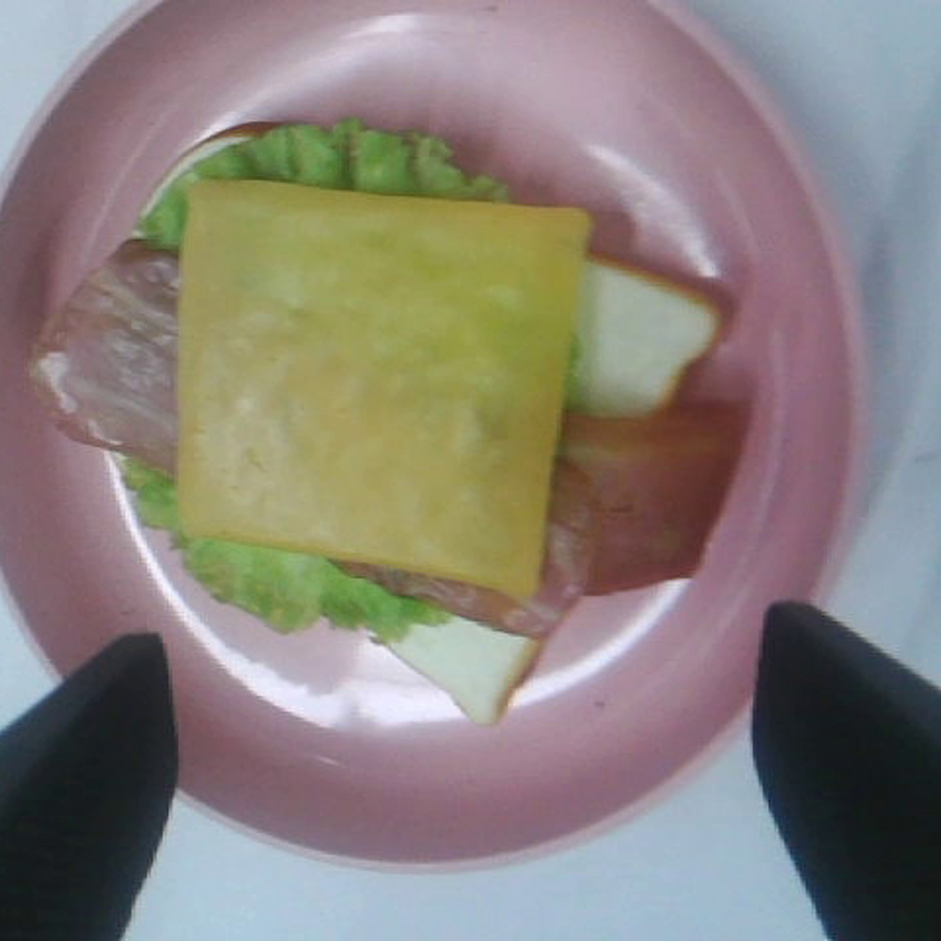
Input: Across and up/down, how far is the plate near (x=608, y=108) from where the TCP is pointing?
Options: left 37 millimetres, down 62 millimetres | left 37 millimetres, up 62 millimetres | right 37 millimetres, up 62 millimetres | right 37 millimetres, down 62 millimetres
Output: right 37 millimetres, up 62 millimetres
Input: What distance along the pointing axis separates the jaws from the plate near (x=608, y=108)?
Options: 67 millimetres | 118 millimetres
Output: 118 millimetres
